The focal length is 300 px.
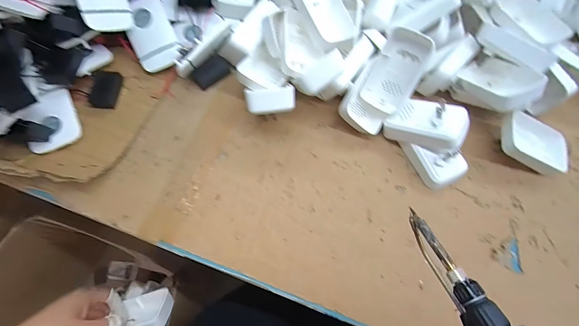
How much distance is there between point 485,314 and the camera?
207mm

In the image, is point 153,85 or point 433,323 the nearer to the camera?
point 433,323

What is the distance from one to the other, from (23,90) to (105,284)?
0.883 m

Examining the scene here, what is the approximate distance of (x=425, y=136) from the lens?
0.373 meters

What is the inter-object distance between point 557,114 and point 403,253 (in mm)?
342

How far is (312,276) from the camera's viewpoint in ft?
1.140

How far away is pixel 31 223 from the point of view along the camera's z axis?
718mm

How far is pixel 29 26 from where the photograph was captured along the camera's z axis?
0.361 meters

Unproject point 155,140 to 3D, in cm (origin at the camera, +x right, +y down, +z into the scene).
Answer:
(-17.6, -2.9, 39.6)

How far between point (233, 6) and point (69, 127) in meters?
0.264

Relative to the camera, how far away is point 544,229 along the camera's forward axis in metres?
0.375

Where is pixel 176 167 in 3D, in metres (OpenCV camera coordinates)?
(-0.145, 0.006, 0.387)

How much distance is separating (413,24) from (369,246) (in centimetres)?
29.2

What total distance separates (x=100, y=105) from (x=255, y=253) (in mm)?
278

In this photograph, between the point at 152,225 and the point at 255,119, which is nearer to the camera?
the point at 152,225

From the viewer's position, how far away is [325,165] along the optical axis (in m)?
0.397

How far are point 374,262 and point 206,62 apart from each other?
1.141 feet

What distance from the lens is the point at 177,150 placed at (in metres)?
0.396

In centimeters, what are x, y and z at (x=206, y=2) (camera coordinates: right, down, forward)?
(-11.7, -22.8, 42.8)

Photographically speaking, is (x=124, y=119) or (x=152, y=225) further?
(x=124, y=119)

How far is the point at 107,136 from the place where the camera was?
15.18 inches
